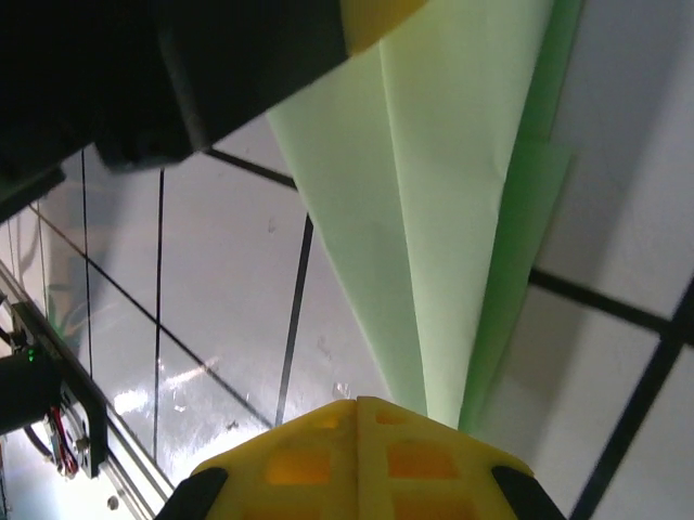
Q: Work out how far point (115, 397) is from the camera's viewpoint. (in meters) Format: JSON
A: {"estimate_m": 0.296}
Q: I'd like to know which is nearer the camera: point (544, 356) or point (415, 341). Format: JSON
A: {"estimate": "point (544, 356)"}
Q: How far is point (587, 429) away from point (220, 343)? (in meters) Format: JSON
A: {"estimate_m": 0.146}
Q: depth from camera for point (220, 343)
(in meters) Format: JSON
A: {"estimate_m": 0.191}
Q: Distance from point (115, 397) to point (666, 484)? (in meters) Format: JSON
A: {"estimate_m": 0.312}
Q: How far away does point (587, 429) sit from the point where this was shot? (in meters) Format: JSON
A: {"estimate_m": 0.095}
